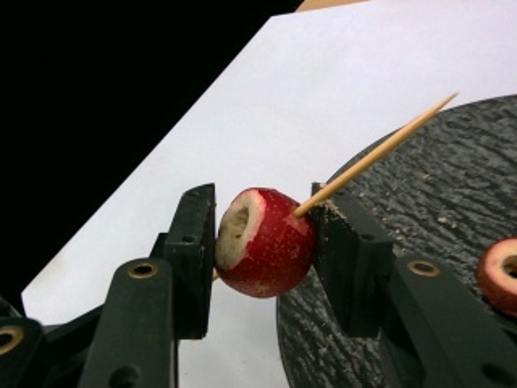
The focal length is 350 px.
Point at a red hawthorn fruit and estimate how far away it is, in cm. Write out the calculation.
Pixel: (265, 241)
Edges: (219, 235), (311, 252)
Size in pixels = √((311 − 219)² + (252 − 235)²) = 94 px
True size ≈ 2.6 cm
Distance = focal length × true size / size in pixels = 350 × 2.6 / 94 = 9.7 cm
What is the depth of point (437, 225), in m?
0.183
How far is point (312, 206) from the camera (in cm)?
9.6
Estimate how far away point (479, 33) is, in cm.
26.2
